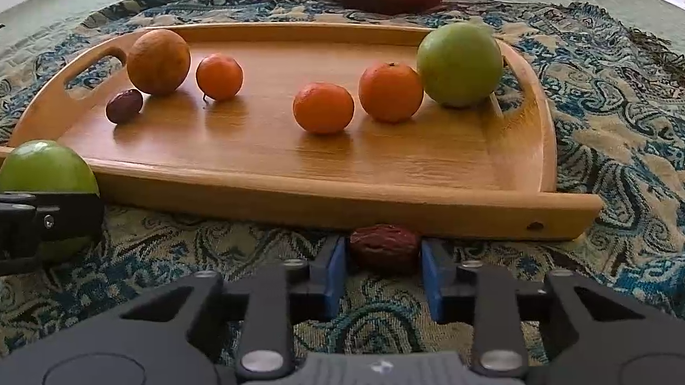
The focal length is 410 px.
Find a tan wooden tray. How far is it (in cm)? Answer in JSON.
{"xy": [444, 173], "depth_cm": 21.8}
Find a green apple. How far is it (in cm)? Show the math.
Position in the image: (460, 62)
Endpoints: (446, 25), (474, 104)
Span in pixels = sqrt((474 - 446)**2 + (104 - 25)**2) = 84 px
Physical span ~ 5.6 cm
Distance = focal length * physical span / span in pixels = 410 * 5.6 / 84 = 27.3 cm
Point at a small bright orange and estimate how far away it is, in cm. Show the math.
Position in the image: (323, 106)
Endpoints: (292, 108), (354, 108)
Span in pixels = 354 - 292 = 62 px
Physical span ~ 3.6 cm
Distance = focal length * physical span / span in pixels = 410 * 3.6 / 62 = 23.8 cm
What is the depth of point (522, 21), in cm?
49.7
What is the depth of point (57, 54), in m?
0.41
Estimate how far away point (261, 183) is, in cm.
17.4
